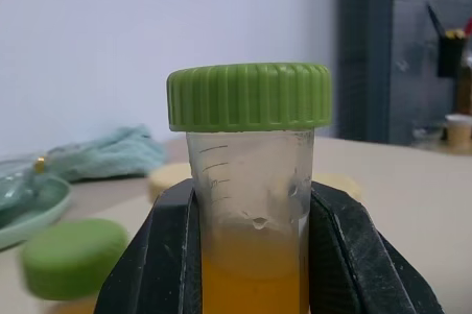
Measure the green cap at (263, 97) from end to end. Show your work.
Real size ≈ 3.1 cm
Endpoints: (168, 100), (331, 95)
Apparent size = √((331 − 168)² + (100 − 95)²) = 163 px
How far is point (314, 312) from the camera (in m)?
0.08
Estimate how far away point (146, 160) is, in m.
0.59
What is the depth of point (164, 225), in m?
0.07
